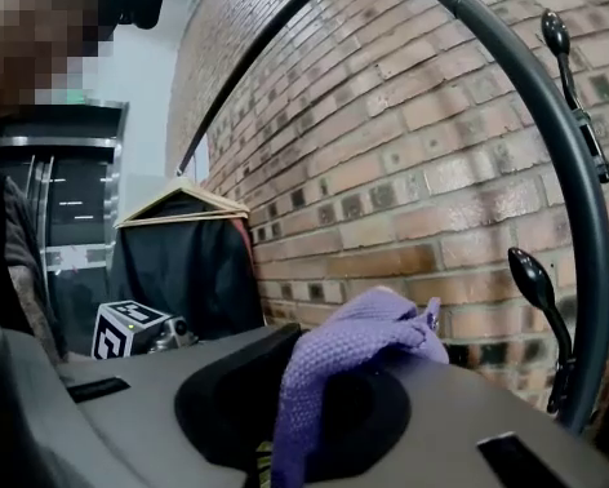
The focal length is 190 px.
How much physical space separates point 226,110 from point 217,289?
2.670ft

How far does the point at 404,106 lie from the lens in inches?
11.58

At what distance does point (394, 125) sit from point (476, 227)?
235 mm

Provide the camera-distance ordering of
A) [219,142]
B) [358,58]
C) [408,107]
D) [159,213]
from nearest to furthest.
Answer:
[408,107]
[358,58]
[159,213]
[219,142]

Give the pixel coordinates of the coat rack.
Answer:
(506,47)

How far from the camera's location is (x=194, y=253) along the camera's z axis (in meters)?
0.59

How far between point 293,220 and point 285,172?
0.14 m

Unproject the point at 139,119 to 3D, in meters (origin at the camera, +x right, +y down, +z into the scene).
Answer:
(-2.194, -1.603, 1.797)

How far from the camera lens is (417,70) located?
0.26 meters

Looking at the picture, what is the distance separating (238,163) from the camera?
2.347ft

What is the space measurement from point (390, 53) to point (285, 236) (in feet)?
1.72

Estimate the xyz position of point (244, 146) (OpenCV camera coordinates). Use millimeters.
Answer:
(-231, -372, 672)

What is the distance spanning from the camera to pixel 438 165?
27.8 cm

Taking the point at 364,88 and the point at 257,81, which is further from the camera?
the point at 257,81

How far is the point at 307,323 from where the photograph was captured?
21.05 inches

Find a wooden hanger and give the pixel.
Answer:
[189, 218]

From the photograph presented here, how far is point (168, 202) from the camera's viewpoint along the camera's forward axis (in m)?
0.59

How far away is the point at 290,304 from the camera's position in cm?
57.7
